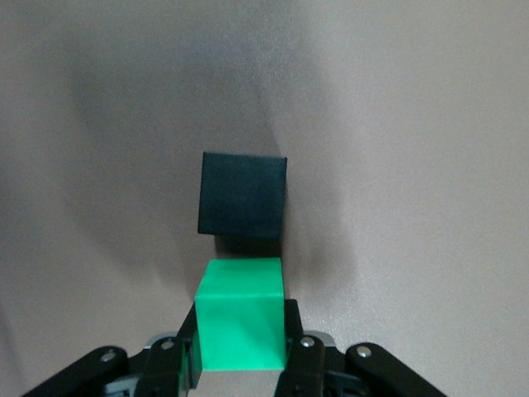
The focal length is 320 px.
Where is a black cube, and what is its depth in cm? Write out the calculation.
Pixel: (243, 186)
Opposite edges: (239, 237), (245, 154)
Size in pixels = √((245 - 239)² + (237 - 154)²) = 83 px
True size ≈ 3.3 cm
Distance = focal length · true size / size in pixels = 320 · 3.3 / 83 = 12.7 cm
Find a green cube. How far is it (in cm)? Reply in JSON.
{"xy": [240, 299], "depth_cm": 12.3}
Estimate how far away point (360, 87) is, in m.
0.16
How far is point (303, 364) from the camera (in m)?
0.10
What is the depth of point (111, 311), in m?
0.17
